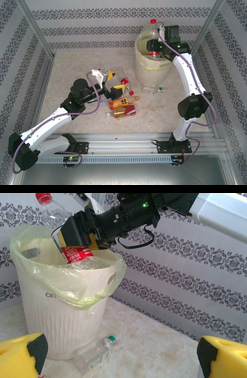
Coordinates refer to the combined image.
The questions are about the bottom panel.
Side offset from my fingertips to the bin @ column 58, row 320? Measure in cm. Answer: Left: 15 centimeters
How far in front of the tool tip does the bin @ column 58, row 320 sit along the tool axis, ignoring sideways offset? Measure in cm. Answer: About 22 centimeters
